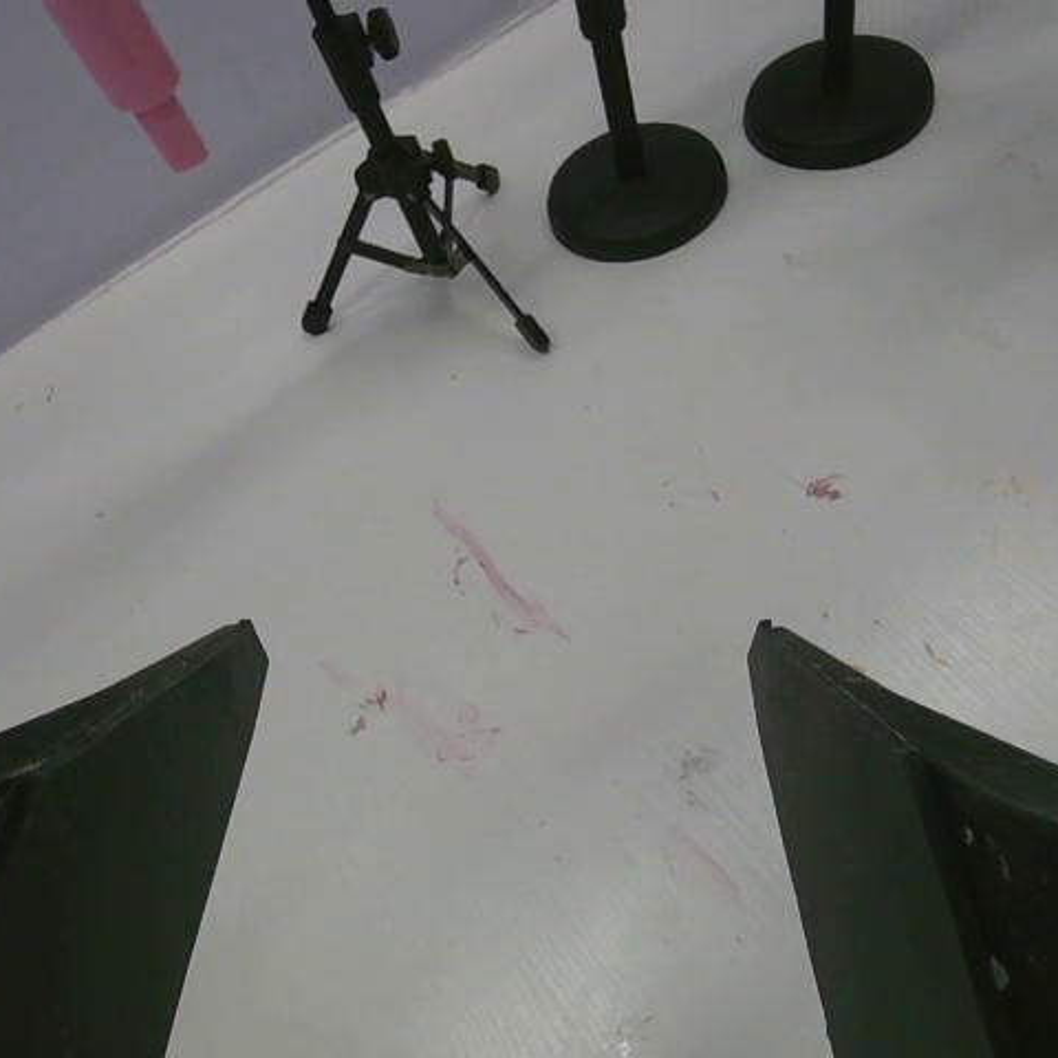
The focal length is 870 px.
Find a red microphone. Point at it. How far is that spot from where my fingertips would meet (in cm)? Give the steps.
Where the fingertips would meet: at (504, 648), depth ≈ 14.9 cm
Red microphone: at (131, 45), depth ≈ 33.7 cm
Ahead = object depth - fingertip depth = 33.7 - 14.9 = 18.8 cm
Right of the fingertips ≈ -15.6 cm
Down from the fingertips ≈ -21.4 cm
Total distance = sqrt(ahead^2 + right^2 + down^2) = sqrt(18.8^2 + (-15.6)^2 + (-21.4)^2) = 32.5 cm
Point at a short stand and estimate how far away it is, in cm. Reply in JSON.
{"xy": [836, 104], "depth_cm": 50.5}
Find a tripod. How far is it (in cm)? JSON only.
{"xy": [400, 170], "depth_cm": 45.3}
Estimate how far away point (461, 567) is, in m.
0.430
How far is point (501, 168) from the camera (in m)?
0.582
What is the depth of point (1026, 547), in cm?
36.2
